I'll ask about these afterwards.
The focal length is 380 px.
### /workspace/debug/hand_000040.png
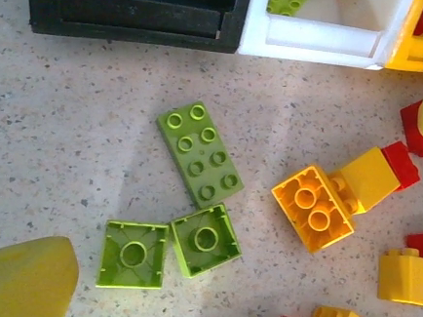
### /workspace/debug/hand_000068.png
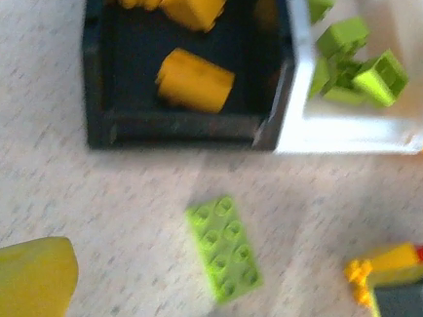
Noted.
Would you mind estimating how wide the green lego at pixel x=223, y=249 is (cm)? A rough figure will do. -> 3 centimetres
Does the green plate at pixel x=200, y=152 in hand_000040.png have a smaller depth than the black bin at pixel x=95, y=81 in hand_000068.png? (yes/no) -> no
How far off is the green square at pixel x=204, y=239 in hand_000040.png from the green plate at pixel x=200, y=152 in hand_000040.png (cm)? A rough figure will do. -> 5 centimetres
